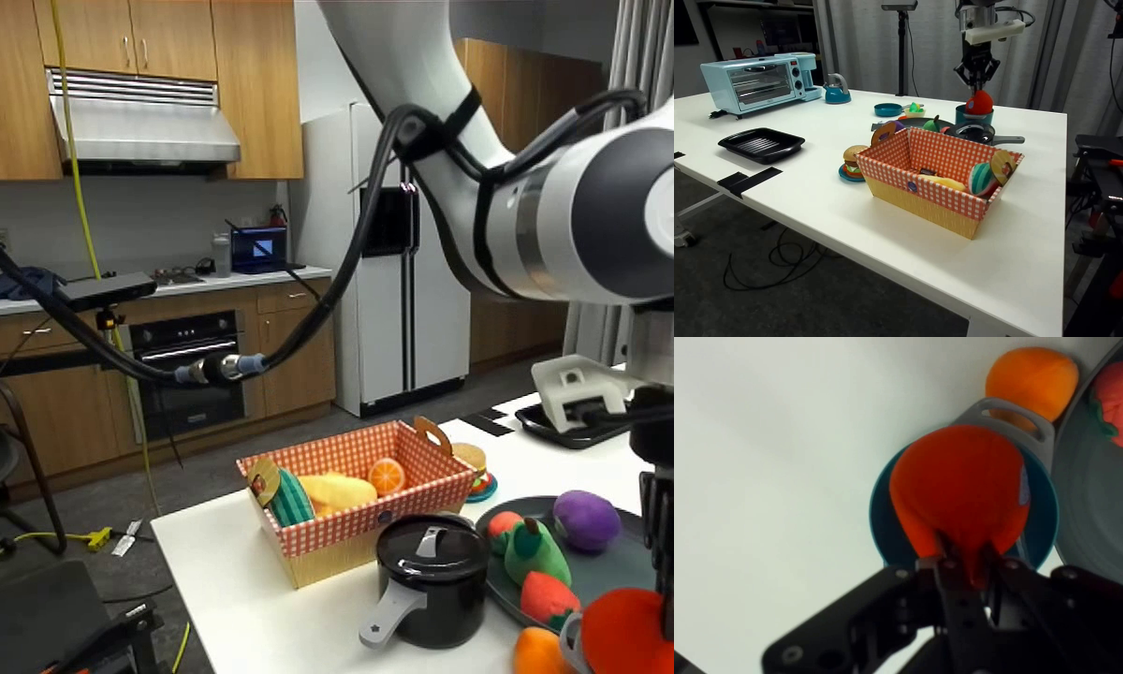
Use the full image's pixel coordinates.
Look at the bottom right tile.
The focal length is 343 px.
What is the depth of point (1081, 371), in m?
0.245
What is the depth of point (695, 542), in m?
0.342
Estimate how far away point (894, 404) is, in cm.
27.1
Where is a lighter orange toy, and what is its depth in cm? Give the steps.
Pixel: (1032, 381)
Edge pixels: (994, 363), (1073, 394)
Size in pixels = √((1073 − 994)² + (394 − 363)²) = 85 px
Real size ≈ 5.4 cm
Distance from the camera = focal length × real size ÷ size in pixels = 343 × 5.4 ÷ 85 = 21.8 cm
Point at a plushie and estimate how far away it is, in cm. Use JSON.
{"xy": [960, 477], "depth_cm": 15.3}
